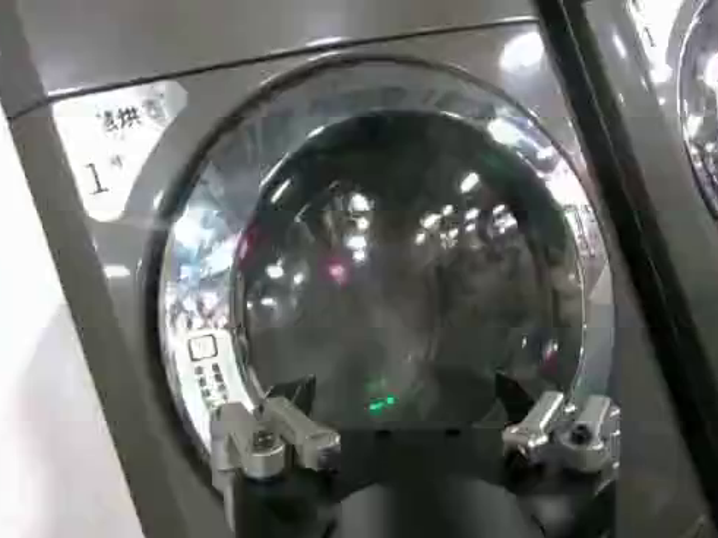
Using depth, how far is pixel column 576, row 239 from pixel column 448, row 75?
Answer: 26 cm.
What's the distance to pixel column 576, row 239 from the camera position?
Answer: 59 cm.
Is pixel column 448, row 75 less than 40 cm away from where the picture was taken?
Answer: No.
